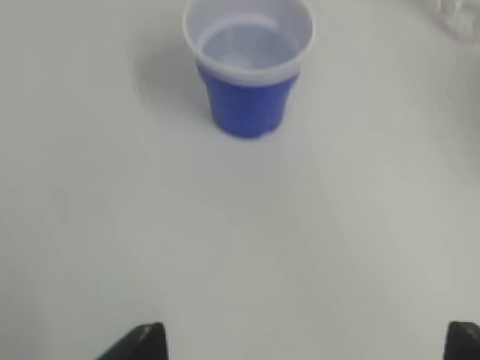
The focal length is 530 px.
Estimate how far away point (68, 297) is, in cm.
31.1
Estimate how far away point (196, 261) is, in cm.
32.8
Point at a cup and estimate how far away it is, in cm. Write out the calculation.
Position in the image: (248, 28)
Endpoints: (200, 74), (313, 33)
Size in the image = √((313 − 200)² + (74 − 33)²) = 120 px
True size ≈ 7.0 cm
Distance from the camera = focal length × true size ÷ size in the image = 530 × 7.0 ÷ 120 = 30.9 cm
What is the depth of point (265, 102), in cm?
32.6
